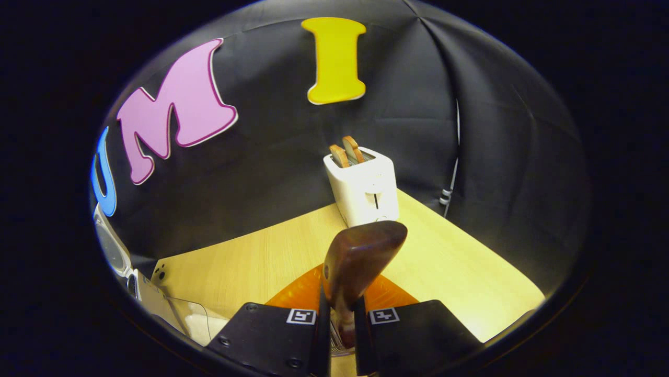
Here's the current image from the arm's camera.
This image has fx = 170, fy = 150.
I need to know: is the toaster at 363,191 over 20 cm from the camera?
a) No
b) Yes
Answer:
b) Yes
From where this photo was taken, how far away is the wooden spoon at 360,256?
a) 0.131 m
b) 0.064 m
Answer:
b) 0.064 m
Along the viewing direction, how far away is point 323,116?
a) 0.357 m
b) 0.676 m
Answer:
a) 0.357 m
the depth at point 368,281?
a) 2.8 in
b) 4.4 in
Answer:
a) 2.8 in
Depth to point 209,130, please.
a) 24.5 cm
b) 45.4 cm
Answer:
a) 24.5 cm
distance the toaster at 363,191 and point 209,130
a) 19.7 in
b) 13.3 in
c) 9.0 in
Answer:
b) 13.3 in
